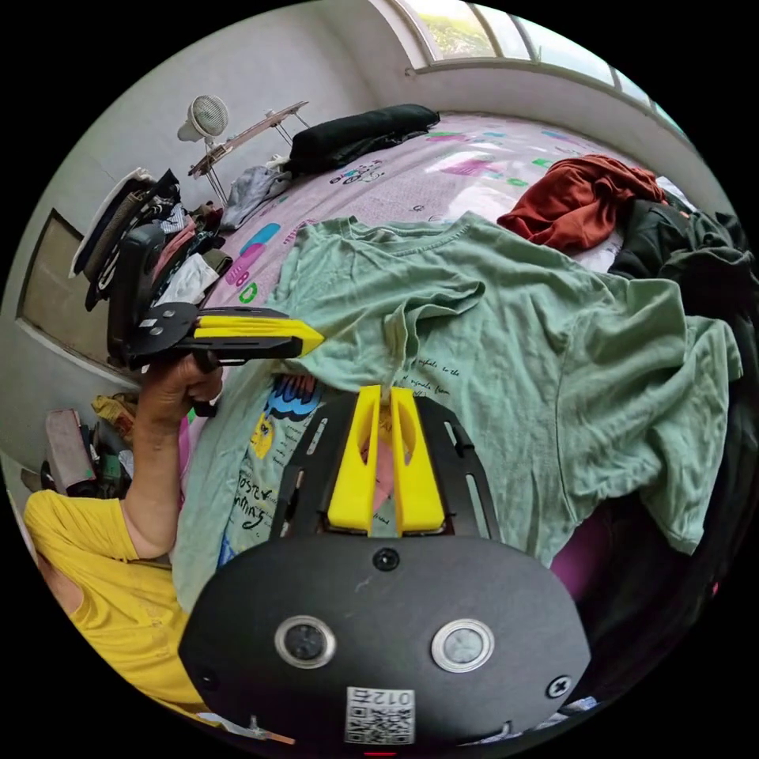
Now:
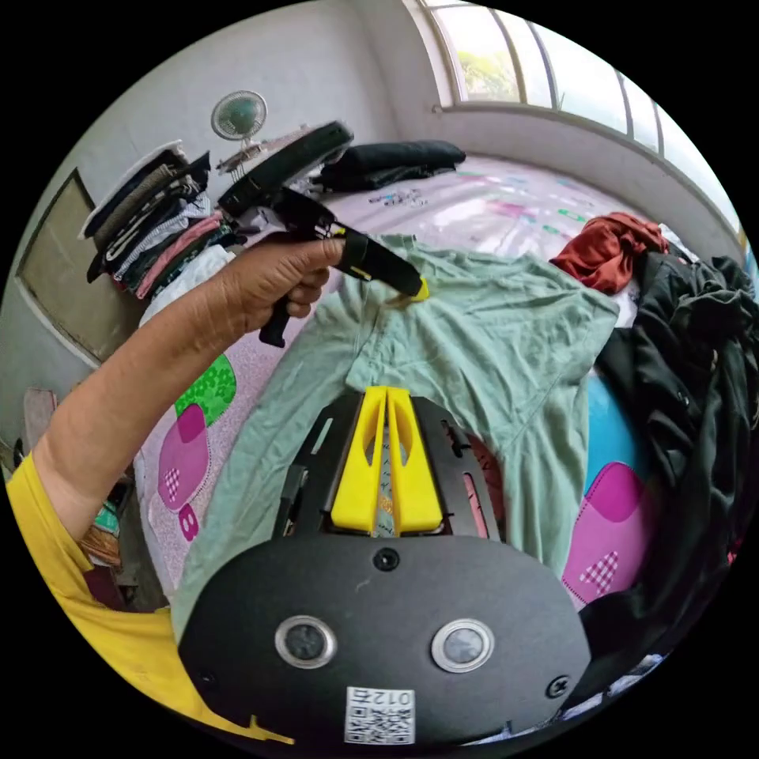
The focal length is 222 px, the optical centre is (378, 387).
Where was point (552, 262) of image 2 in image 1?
[499, 221]
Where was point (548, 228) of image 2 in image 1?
[514, 181]
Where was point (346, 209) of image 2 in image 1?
[307, 195]
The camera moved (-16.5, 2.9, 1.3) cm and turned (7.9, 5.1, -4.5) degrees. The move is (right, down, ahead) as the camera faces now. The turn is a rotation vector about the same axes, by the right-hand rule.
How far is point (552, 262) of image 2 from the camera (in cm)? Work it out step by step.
In image 1: (499, 221)
Lens distortion: too large to triangulate
Estimated depth ~ 36.1 cm
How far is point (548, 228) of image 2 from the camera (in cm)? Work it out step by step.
In image 1: (514, 181)
Lens distortion: too large to triangulate
Estimated depth ~ 46.6 cm
